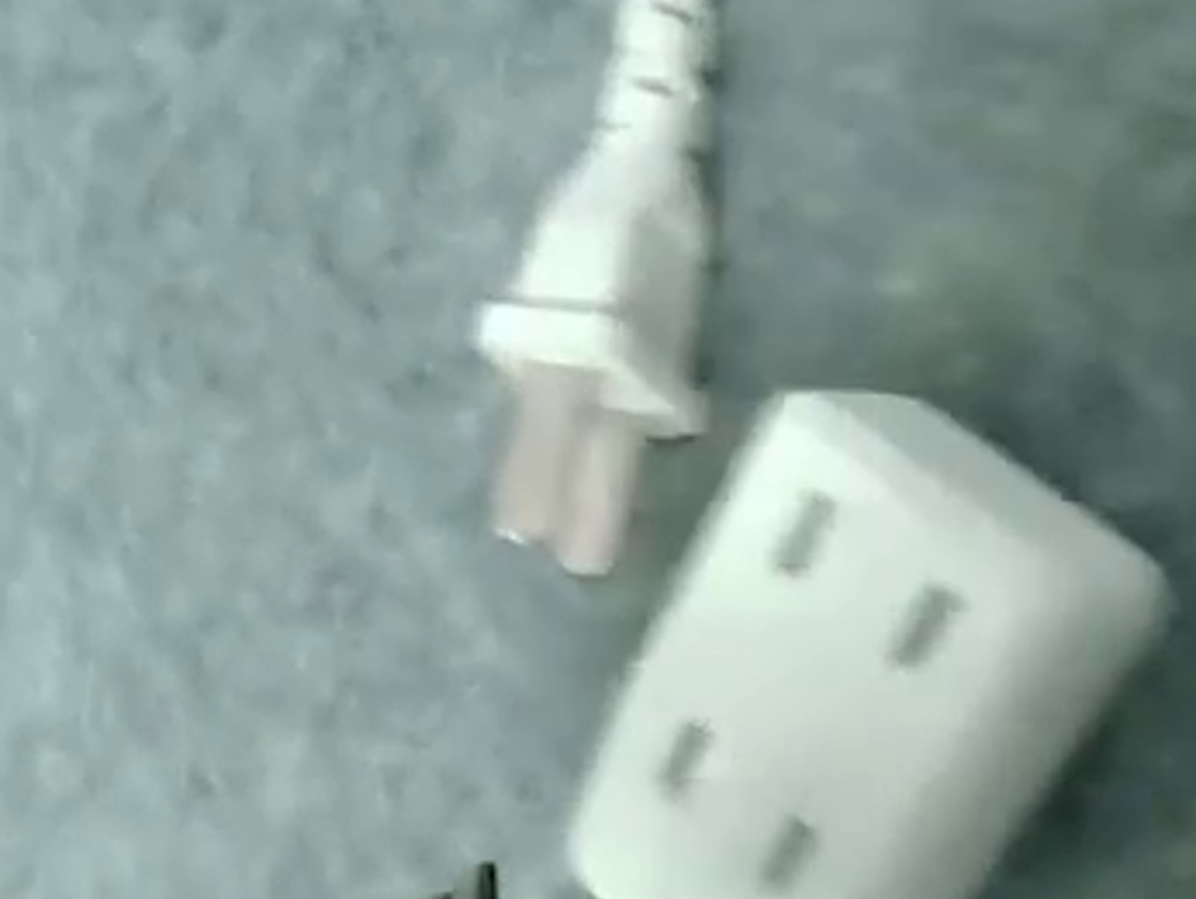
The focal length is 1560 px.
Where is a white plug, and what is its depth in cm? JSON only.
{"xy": [893, 634], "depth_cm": 11.6}
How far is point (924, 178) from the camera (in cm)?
13.8
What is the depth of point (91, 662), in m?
0.205
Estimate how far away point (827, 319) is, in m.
0.144
